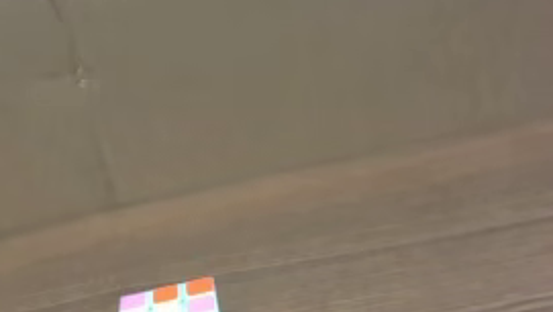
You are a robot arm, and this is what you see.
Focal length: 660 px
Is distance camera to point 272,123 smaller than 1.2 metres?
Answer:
Yes
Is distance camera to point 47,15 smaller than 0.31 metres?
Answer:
No
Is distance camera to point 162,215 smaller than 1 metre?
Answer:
Yes
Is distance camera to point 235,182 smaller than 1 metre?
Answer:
Yes
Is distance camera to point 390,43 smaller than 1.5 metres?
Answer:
Yes
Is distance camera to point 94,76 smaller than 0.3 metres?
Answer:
No
